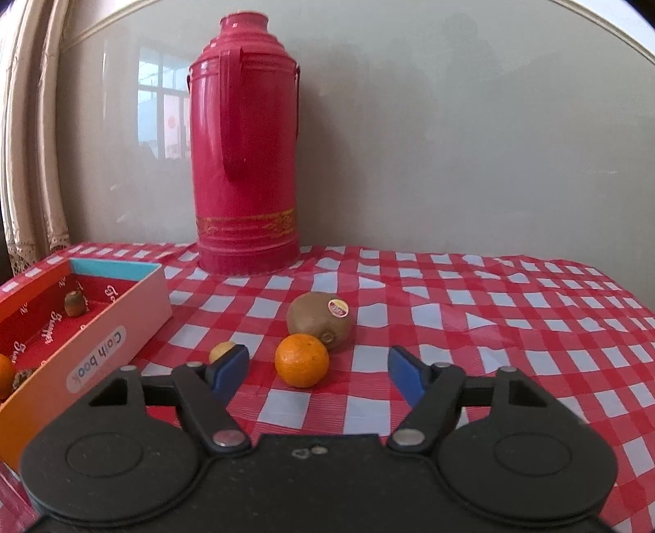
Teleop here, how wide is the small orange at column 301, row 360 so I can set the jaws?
Looks like 0.038 m.
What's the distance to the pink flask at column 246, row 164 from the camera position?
The camera is 0.320 m from the pink flask at column 246, row 164.
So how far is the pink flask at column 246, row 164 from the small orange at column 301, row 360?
Best guess: 0.233 m.
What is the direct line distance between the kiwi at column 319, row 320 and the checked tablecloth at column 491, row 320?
Around 0.186 m, point to point.
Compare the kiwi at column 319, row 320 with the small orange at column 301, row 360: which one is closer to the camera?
The small orange, I think.
